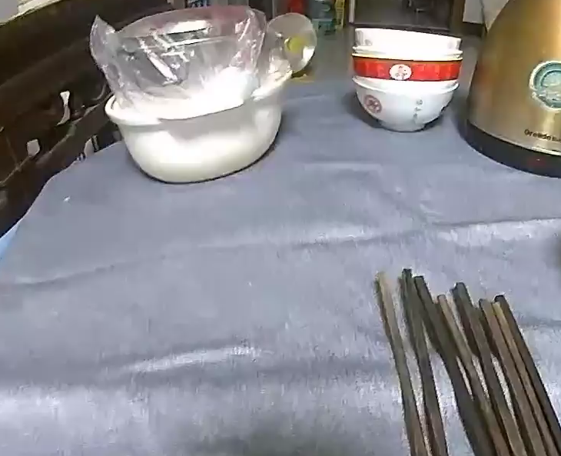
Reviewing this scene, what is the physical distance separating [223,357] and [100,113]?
60.6cm

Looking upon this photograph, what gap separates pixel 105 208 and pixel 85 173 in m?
0.10

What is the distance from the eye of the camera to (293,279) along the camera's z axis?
0.879 feet

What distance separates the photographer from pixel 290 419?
0.19 meters

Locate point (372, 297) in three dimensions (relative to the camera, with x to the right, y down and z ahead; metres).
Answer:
(0.049, 0.037, 0.249)

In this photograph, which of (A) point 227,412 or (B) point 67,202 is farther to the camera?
(B) point 67,202

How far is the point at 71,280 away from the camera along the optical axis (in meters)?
0.30

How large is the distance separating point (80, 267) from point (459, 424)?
0.850 ft

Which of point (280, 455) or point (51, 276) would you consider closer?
point (280, 455)

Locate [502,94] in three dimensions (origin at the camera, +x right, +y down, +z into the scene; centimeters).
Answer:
(17.6, -12.3, 35.8)

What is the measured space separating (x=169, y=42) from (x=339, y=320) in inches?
11.40

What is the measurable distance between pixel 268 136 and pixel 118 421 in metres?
0.27

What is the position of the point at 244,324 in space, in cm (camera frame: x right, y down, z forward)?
(-1.9, 4.9, 24.3)

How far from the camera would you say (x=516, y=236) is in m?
0.29

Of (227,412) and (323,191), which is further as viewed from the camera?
(323,191)

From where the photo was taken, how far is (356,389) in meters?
0.20

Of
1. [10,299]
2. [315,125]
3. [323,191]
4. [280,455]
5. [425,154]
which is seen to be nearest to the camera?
[280,455]

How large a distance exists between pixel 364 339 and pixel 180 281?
11.7 cm

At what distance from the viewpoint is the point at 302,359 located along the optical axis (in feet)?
0.72

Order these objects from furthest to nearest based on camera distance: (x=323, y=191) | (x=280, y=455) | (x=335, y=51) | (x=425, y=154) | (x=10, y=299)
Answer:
(x=335, y=51)
(x=425, y=154)
(x=323, y=191)
(x=10, y=299)
(x=280, y=455)

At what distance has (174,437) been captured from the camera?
19.0 centimetres

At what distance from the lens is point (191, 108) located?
0.37 metres

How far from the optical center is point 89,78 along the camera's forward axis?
67.4cm
